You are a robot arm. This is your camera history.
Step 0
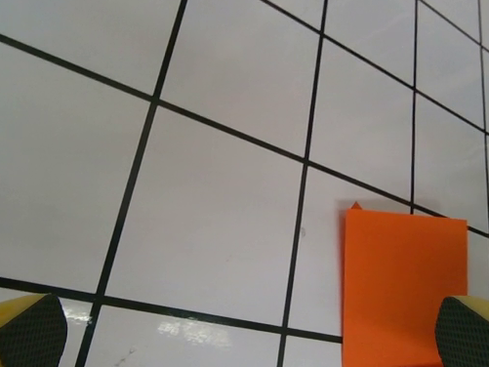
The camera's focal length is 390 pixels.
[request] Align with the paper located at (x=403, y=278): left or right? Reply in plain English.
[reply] Right, that's it.
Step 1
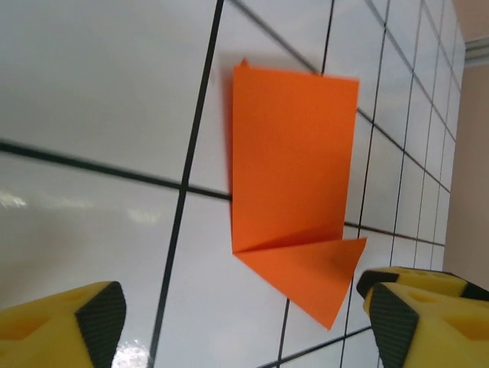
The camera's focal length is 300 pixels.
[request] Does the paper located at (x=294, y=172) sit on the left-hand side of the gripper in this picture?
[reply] no
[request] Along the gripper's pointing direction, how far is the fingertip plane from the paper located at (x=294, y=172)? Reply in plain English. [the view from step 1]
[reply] That'd be 0.103 meters.
